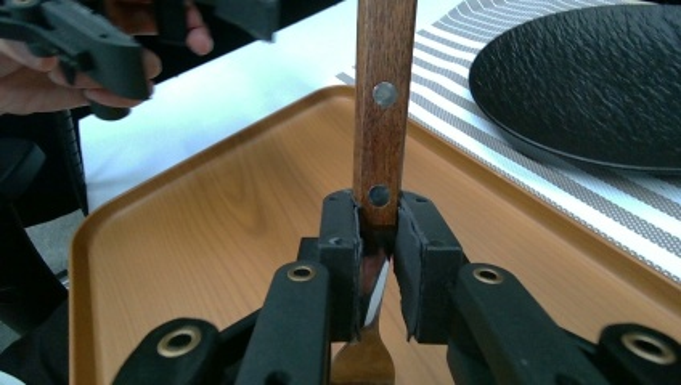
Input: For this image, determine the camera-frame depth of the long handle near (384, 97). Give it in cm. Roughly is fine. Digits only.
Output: 8
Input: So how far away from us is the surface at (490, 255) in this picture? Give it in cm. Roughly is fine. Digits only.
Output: 19
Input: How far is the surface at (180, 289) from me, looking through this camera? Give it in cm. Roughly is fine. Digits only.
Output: 22
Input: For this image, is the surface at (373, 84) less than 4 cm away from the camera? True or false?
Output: false
